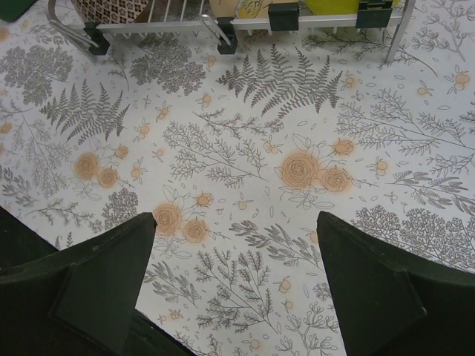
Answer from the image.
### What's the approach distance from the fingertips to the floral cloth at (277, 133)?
18.9cm.

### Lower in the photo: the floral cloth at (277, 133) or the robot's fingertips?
The robot's fingertips.

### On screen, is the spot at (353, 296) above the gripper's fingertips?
No.

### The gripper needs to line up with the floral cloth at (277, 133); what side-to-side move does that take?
Right: 4.9cm.

